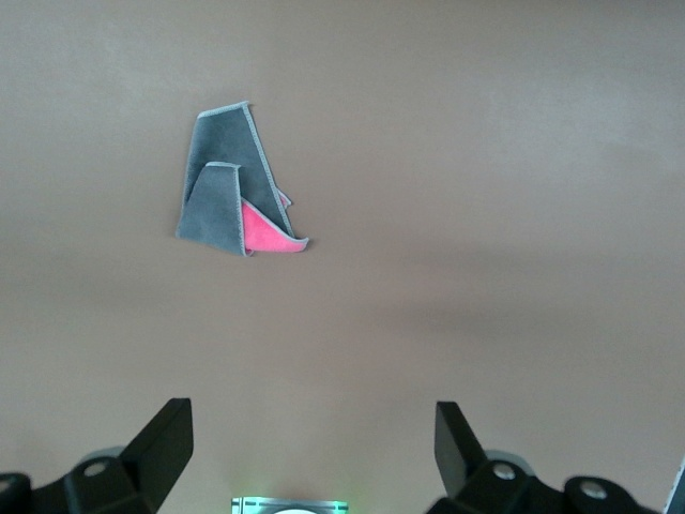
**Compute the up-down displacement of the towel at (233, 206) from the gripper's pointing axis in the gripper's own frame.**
up by 8.4 cm

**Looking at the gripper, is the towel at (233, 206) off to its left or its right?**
left

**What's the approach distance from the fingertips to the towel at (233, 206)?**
38.2 cm

